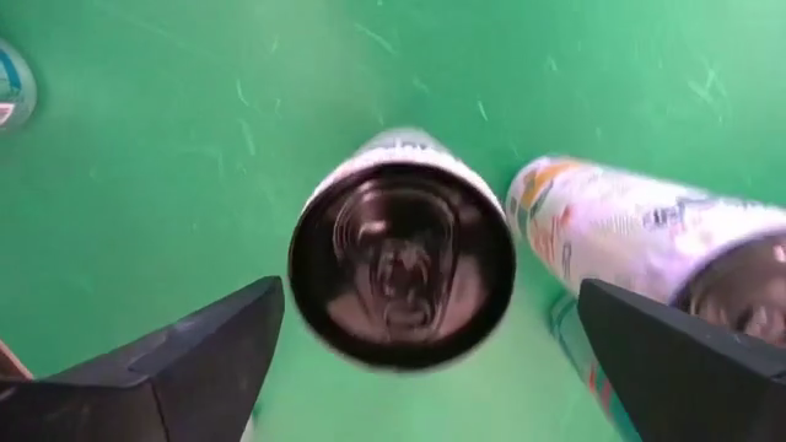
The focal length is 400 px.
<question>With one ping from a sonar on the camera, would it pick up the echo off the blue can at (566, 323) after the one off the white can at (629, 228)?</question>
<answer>yes</answer>
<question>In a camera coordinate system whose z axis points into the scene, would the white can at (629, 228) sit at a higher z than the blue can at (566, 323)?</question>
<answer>no</answer>
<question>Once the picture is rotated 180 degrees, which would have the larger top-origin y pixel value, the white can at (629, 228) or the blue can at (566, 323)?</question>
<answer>the white can</answer>
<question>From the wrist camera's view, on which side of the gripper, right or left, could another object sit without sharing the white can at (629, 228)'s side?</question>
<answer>left</answer>
